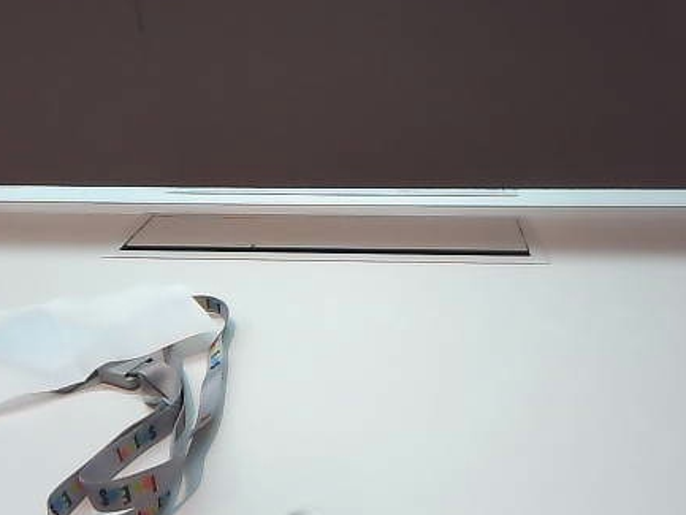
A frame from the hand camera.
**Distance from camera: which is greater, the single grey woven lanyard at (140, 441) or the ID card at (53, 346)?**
The ID card

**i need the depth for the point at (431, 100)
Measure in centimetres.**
Around 70.4 cm

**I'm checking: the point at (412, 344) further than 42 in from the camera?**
No

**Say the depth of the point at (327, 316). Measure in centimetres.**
Around 53.3 cm

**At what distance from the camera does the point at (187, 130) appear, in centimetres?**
Around 73.7 cm

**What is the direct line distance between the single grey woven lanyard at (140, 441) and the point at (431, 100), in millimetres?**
Around 449 mm

